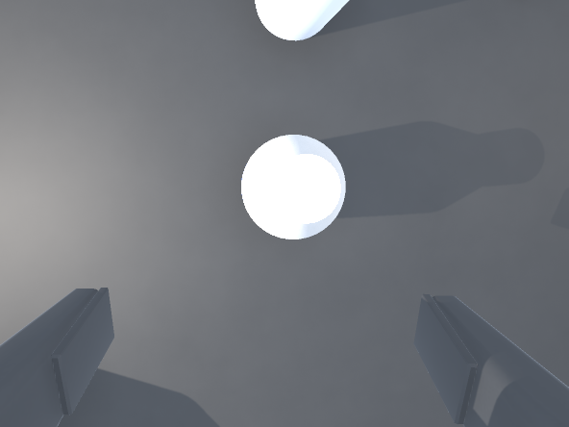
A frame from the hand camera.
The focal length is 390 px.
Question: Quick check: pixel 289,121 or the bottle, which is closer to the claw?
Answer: Go with the bottle.

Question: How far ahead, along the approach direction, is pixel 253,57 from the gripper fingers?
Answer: Pixel 253,57 is 22.5 centimeters ahead.

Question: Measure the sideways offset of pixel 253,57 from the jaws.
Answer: 1.1 centimeters left to line up with pixel 253,57.

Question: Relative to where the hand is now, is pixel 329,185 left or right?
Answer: Right, I think.

